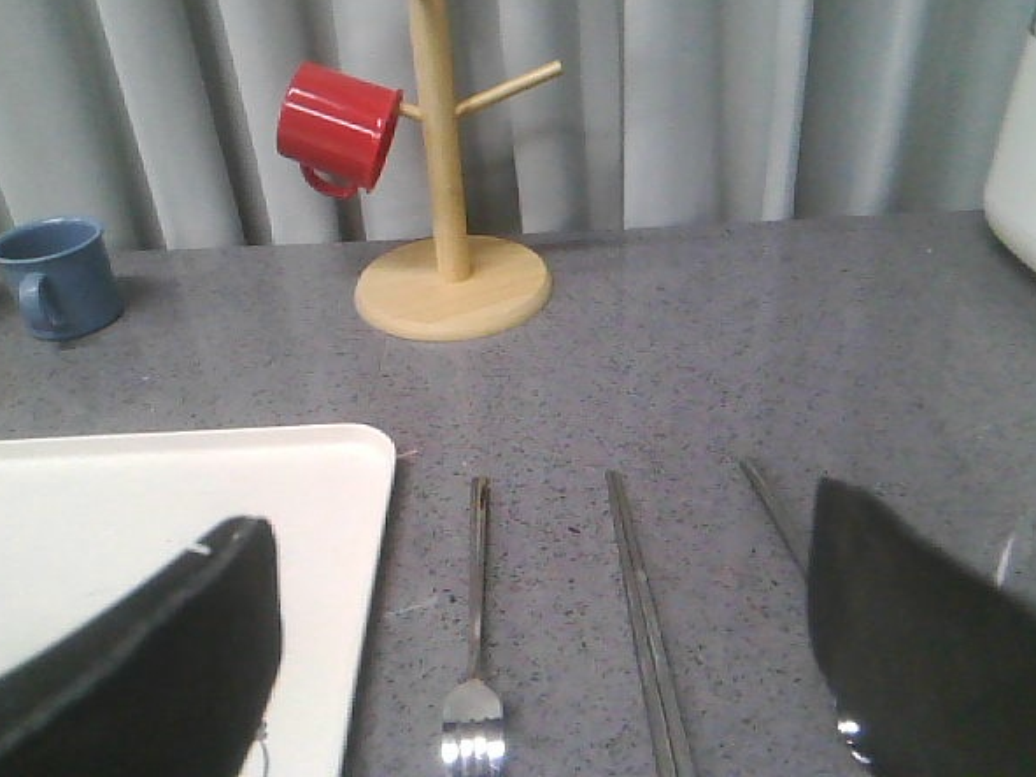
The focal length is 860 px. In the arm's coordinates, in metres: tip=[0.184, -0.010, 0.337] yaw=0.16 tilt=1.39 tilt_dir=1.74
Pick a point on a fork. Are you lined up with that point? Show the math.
Fork: at (474, 746)
Where the gripper would land if lowered straight down: below the picture
Error right in the picture ~ -0.047 m
Error up in the picture ~ 0.128 m
Picture right, in the arm's axes = (cos(yaw), sin(yaw)) = (cos(0.16), sin(0.16)) = (0.987, 0.159)
Picture up, in the arm's axes = (-sin(yaw), cos(yaw)) = (-0.159, 0.987)
Move = error right * picture right + error up * picture up = -0.047 * (0.987, 0.159) + 0.128 * (-0.159, 0.987) = (-0.067, 0.119) m
Target = tip + move = (0.184, -0.010) + (-0.067, 0.119) = (0.117, 0.109) m
Length of the move = sqrt((-0.067)**2 + 0.119**2) = 0.137 m
Lined up (within 0.02 m)? 0.137 >= 0.02, so no
